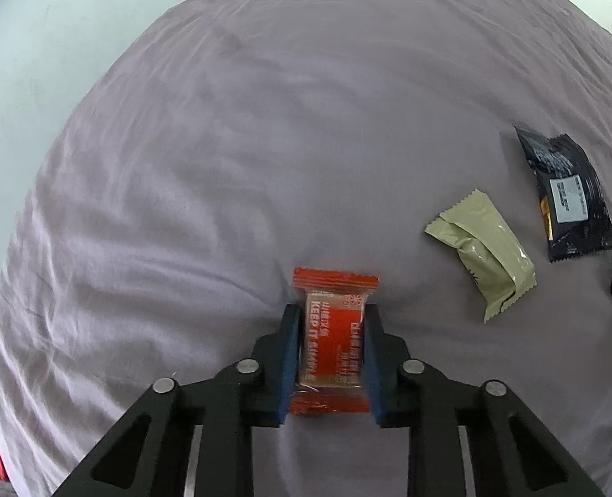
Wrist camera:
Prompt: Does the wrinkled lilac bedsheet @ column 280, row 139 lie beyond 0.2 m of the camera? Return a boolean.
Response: false

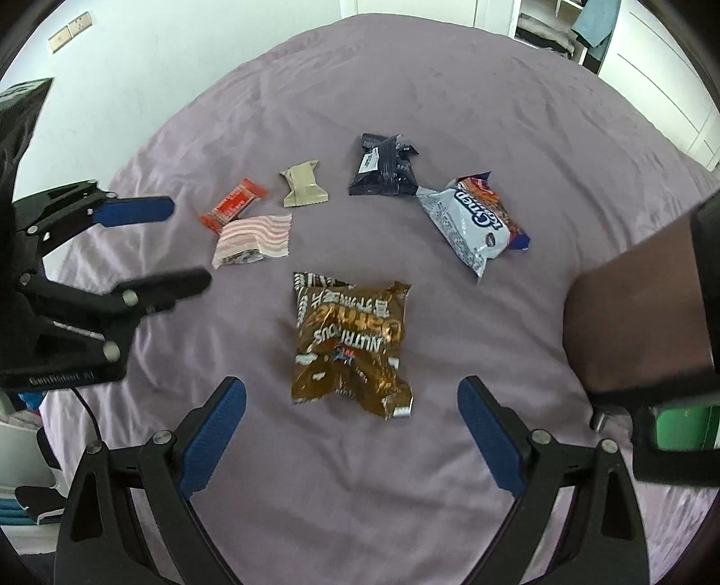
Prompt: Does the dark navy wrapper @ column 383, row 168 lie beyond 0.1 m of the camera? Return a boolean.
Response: true

